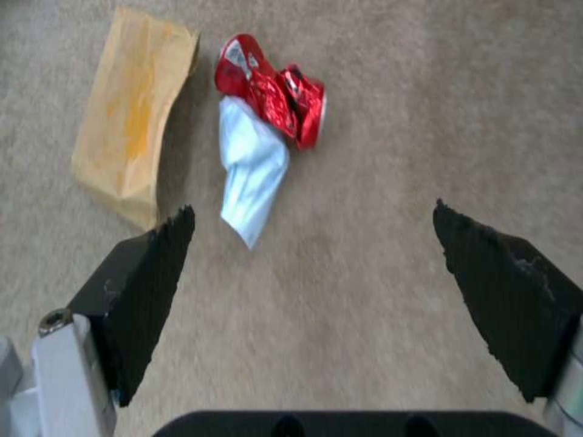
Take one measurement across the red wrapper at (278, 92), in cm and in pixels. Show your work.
Real size ≈ 11.8 cm
Endpoints: (221, 51), (321, 123)
Size in the image = √((321 - 221)² + (123 - 51)²) = 123 px
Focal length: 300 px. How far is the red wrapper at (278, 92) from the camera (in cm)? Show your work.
Distance = focal length × real size / size in the image = 300 × 11.8 / 123 = 28.8 cm
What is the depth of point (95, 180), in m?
0.270
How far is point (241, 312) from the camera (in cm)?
31.7
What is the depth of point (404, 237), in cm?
31.8
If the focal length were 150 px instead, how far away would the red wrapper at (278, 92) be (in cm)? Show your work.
Distance = focal length × real size / size in the image = 150 × 11.8 / 123 = 14.4 cm
